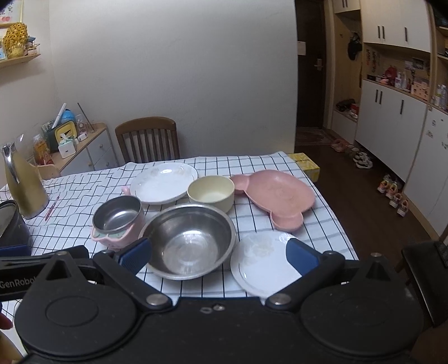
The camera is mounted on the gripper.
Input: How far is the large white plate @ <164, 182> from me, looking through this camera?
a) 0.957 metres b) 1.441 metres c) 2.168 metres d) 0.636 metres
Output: d)
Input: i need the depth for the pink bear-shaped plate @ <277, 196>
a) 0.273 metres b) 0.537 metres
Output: b)
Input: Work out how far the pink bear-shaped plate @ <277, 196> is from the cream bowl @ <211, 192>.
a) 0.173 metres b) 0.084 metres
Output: a)
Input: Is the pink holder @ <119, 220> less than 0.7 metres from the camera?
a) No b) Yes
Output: b)
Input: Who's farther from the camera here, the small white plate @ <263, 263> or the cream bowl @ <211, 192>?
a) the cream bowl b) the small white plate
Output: a)
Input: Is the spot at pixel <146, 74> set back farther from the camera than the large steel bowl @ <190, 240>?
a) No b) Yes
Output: b)
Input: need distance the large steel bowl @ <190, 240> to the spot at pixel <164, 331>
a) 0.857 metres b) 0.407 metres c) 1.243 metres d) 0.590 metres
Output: b)
